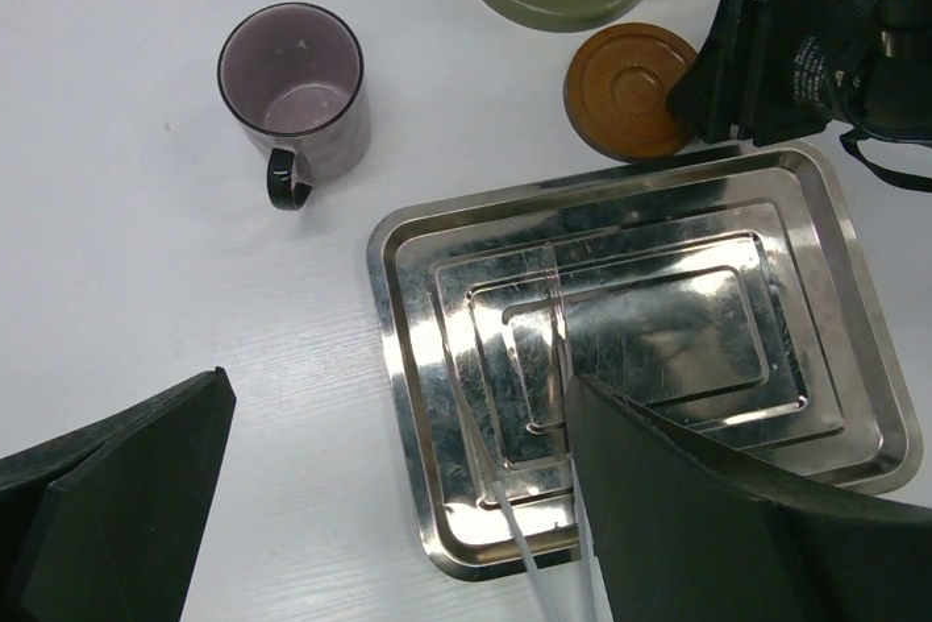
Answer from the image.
* **the mauve mug horizontal side vs hand:** Left
* **the mauve mug forward distance from tips along the tool axis:** 11.5 inches
